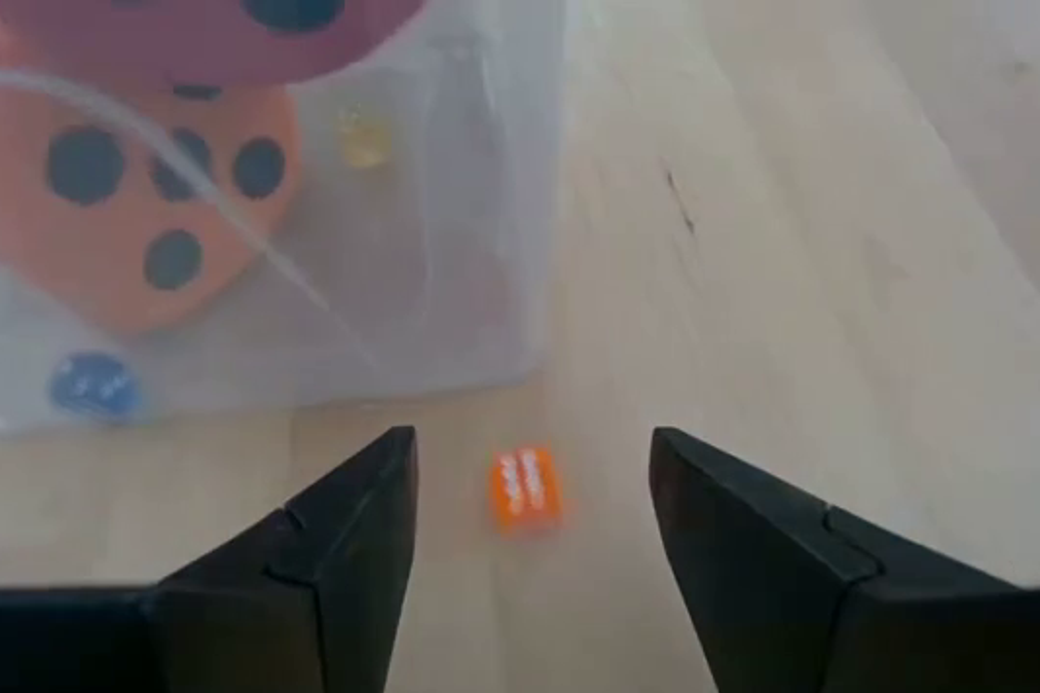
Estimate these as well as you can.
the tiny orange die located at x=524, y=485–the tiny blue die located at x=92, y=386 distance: 0.126 m.
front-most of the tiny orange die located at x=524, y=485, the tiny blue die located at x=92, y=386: The tiny orange die.
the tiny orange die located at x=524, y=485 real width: 0.016 m.
